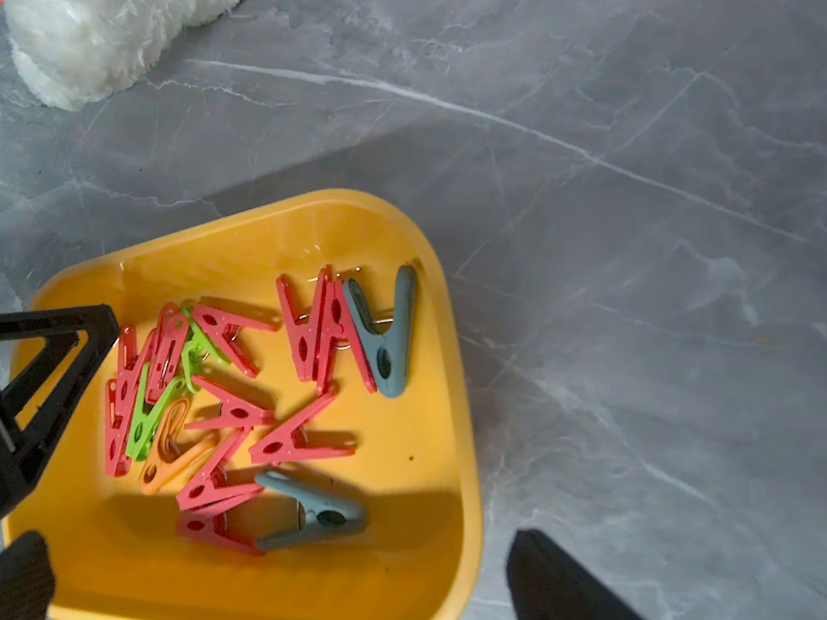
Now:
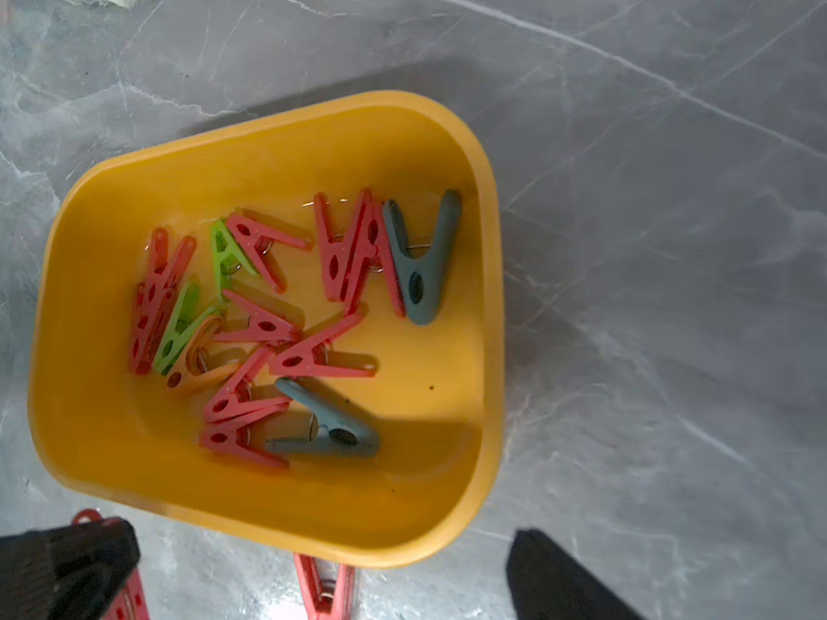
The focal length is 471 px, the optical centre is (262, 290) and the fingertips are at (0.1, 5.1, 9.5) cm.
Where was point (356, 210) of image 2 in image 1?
[318, 290]
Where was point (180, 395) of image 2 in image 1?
[157, 488]
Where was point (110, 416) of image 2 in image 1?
[92, 524]
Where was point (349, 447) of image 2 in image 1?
[338, 526]
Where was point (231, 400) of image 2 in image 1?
[206, 486]
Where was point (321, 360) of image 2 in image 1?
[301, 443]
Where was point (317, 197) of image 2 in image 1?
[279, 280]
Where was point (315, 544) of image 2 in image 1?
out of view
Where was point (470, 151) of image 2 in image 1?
[411, 234]
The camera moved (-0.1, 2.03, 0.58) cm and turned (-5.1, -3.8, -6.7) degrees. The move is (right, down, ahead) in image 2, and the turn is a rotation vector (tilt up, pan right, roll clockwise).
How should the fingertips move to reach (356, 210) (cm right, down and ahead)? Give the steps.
Match in image 1: (318, 290)
Lens distortion: small, but non-square pixels can throw off triangulation
Depth by eye ≈ 23.8 cm
Right of the camera ≈ 4.7 cm
Down from the camera ≈ -3.8 cm
From the fingertips = (right, down, depth) − fingertips = (4.7, -3.8, 23.8) − (0.1, 5.1, 9.5) = (4.6, -8.9, 14.3) cm
Between the fingers? no
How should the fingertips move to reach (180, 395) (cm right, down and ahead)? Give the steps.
Match in image 1: (157, 488)
Lens distortion: small, but non-square pixels can throw off triangulation
Depth by eye ≈ 28.0 cm
Right of the camera ≈ -4.9 cm
Down from the camera ≈ 5.8 cm
From the fingertips = (right, down, depth) − fingertips = (-4.9, 5.8, 28.0) − (0.1, 5.1, 9.5) = (-5.0, 0.7, 18.5) cm
Between the fingers? no
